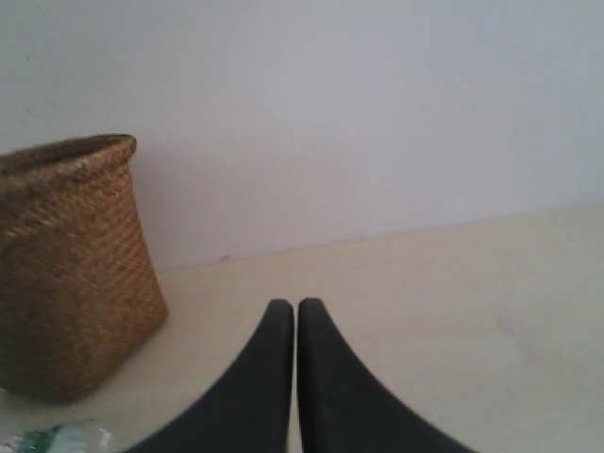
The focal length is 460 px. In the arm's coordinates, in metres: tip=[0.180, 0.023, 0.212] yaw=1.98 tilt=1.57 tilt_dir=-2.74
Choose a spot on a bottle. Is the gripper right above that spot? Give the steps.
Bottle: at (82, 436)
Going straight down, the gripper lands: below the image
Offset right in the image ≈ -0.255 m
Offset up in the image ≈ 0.246 m
Image right, in the arm's axes = (cos(yaw), sin(yaw)) = (cos(1.98), sin(1.98)) = (-0.398, 0.917)
Image up, in the arm's axes = (-sin(yaw), cos(yaw)) = (-0.917, -0.398)
Move = offset right × image right + offset up × image up = -0.255 × (-0.398, 0.917) + 0.246 × (-0.917, -0.398) = (-0.124, -0.332) m
Target = tip + move = (0.180, 0.023) + (-0.124, -0.332) = (0.056, -0.309) m
Distance to move = √((-0.124)² + (-0.332)²) = 0.354 m
Lined up (within 0.02 m)? 0.354 ≥ 0.02, so no
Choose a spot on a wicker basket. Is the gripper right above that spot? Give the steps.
Wicker basket: at (82, 301)
Going straight down, the gripper lands: below the image
Offset right in the image ≈ -0.250 m
Offset up in the image ≈ 0.320 m
Image right, in the arm's axes = (cos(yaw), sin(yaw)) = (cos(1.98), sin(1.98)) = (-0.398, 0.917)
Image up, in the arm's axes = (-sin(yaw), cos(yaw)) = (-0.917, -0.398)
Move = offset right × image right + offset up × image up = -0.250 × (-0.398, 0.917) + 0.320 × (-0.917, -0.398) = (-0.194, -0.357) m
Target = tip + move = (0.180, 0.023) + (-0.194, -0.357) = (-0.014, -0.334) m
Distance to move = √((-0.194)² + (-0.357)²) = 0.406 m
Lined up (within 0.02 m)? 0.406 ≥ 0.02, so no
